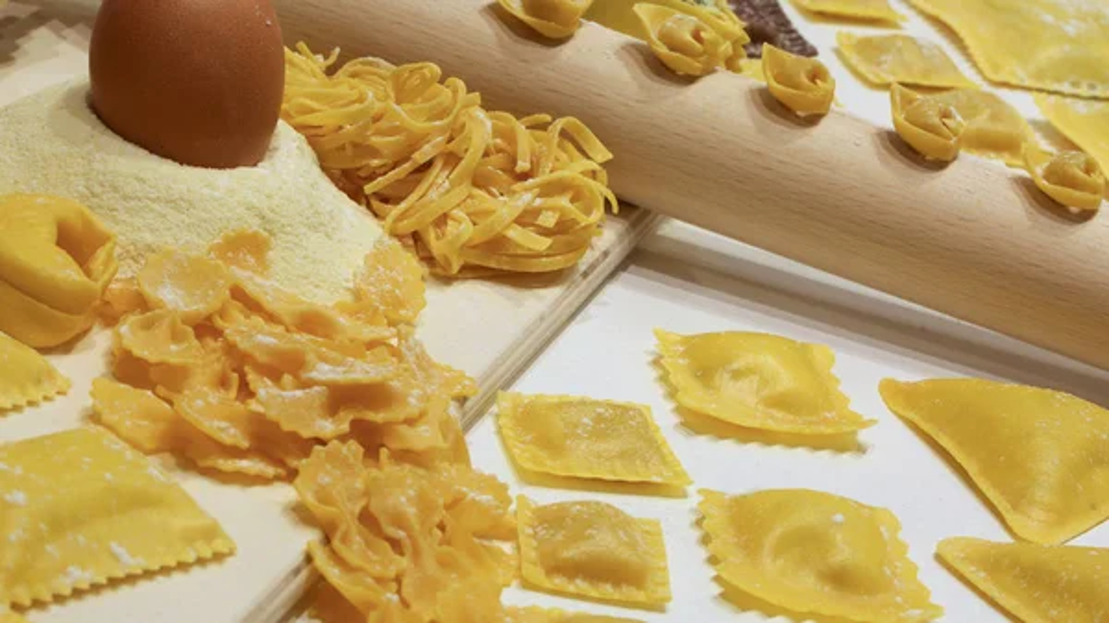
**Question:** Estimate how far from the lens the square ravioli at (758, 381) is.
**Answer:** 53.5 cm.

